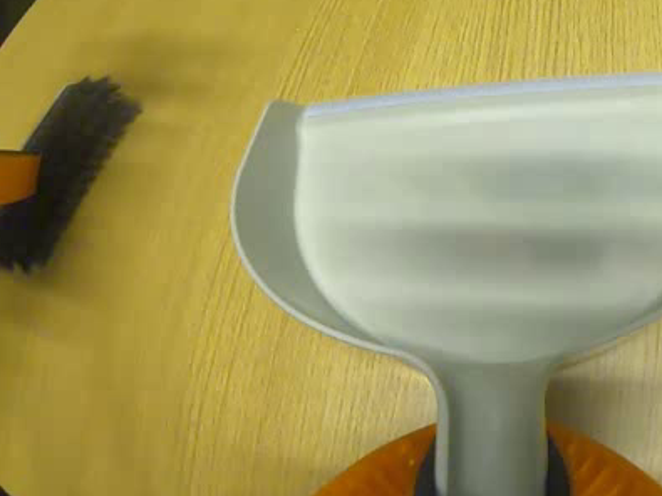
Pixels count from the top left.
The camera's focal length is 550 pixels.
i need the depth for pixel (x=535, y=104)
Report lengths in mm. I'd say 186mm.
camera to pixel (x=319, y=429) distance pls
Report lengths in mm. The camera is 206mm from pixel (x=319, y=429).
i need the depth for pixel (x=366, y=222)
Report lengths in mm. Around 201mm.
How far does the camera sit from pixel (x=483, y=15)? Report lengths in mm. Somewhere near 235mm.
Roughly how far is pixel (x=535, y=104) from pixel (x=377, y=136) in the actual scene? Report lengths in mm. About 64mm, straight-line.
